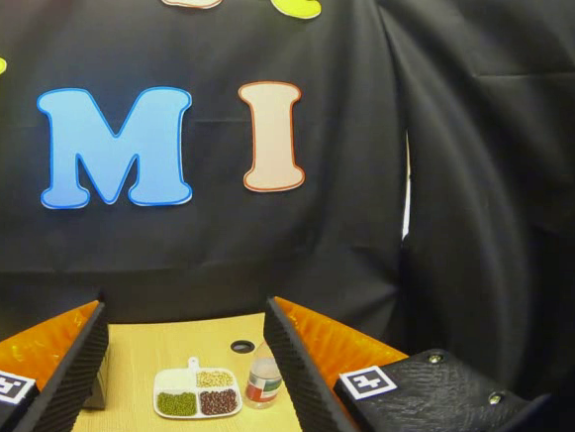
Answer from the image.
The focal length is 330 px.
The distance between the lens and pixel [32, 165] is 49.4 cm.
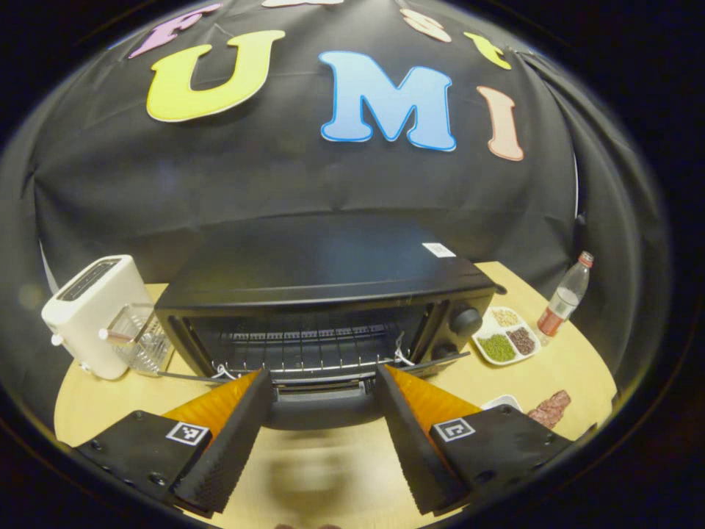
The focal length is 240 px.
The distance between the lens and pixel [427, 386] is 11.1 cm.
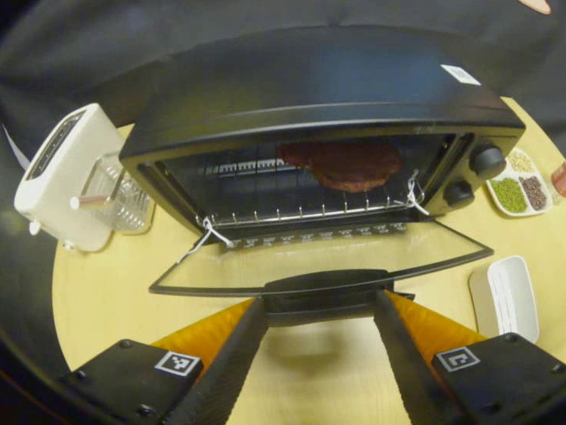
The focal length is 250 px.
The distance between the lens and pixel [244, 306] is 13.9 cm.
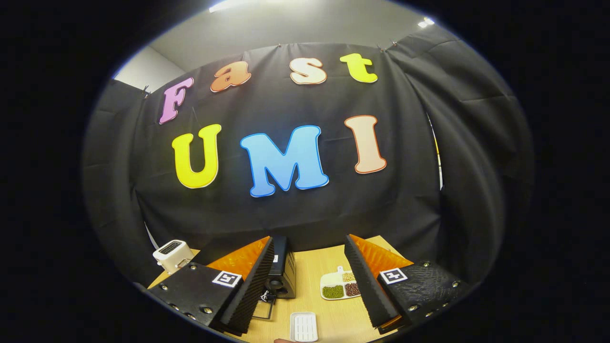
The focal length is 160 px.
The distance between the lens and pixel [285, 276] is 32.8 cm.
